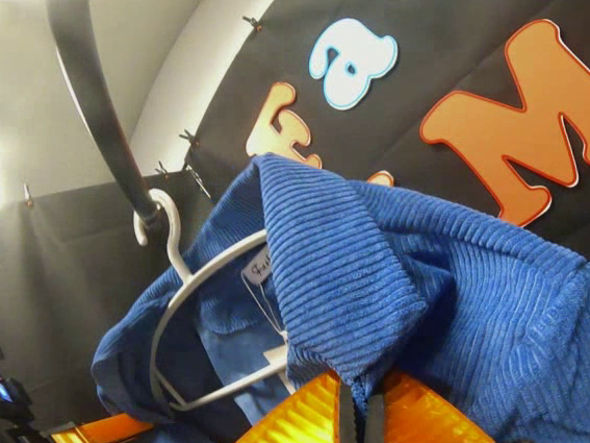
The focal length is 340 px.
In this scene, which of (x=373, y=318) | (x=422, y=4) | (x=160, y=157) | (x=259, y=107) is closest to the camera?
(x=373, y=318)

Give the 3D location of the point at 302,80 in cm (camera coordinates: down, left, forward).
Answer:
(-43.6, -0.7, 83.9)

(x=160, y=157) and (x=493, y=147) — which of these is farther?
(x=160, y=157)

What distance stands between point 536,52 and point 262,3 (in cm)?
93.9

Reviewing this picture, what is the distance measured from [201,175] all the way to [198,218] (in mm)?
217

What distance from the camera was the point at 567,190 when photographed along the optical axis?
0.432 m

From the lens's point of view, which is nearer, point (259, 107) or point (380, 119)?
point (380, 119)

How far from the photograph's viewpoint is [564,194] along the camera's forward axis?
437mm

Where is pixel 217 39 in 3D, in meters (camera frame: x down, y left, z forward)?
(-0.803, 0.339, 1.109)

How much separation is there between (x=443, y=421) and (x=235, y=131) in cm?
111.5

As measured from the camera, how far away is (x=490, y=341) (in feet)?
0.387

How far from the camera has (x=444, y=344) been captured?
130 millimetres

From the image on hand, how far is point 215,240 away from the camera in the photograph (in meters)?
0.225

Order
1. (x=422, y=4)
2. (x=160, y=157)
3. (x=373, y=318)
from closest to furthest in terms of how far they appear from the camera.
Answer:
(x=373, y=318)
(x=422, y=4)
(x=160, y=157)

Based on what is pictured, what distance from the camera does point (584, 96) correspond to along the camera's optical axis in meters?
0.365

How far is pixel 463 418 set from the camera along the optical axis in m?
0.082

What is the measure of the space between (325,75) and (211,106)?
1.834ft

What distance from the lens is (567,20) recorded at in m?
0.332

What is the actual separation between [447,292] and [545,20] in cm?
62.1

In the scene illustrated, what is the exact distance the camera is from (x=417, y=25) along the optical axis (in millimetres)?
562

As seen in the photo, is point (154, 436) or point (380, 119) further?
point (380, 119)

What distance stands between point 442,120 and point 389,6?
35.2 centimetres

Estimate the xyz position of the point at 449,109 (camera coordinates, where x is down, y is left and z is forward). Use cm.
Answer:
(-24.8, -29.1, 55.9)
